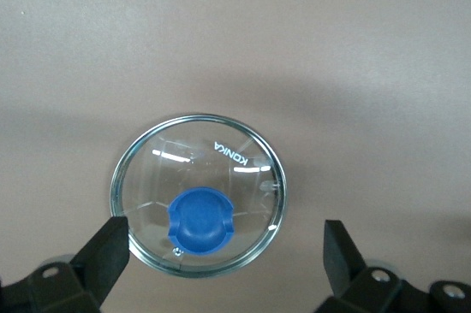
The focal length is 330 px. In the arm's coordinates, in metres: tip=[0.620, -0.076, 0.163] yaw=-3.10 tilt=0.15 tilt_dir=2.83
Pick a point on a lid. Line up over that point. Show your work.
Lid: pixel (196, 168)
Where the gripper would land: (213, 153)
Error right in the image: about -0.018 m
Error up in the image: about -0.015 m
Image right, in the arm's axes = (cos(yaw), sin(yaw)) = (cos(-3.10), sin(-3.10)) = (-0.999, -0.042)
Image up, in the arm's axes = (-sin(yaw), cos(yaw)) = (0.042, -0.999)
Move = error right * image right + error up * image up = -0.018 * (-0.999, -0.042) + (-0.015) * (0.042, -0.999) = (0.017, 0.016) m
Target = tip + move = (0.620, -0.076) + (0.017, 0.016) = (0.637, -0.060) m
Length of the move = sqrt(0.017^2 + 0.016^2) = 0.023 m
Lined up to begin with (within 0.02 m)? 0.023 >= 0.02, so no
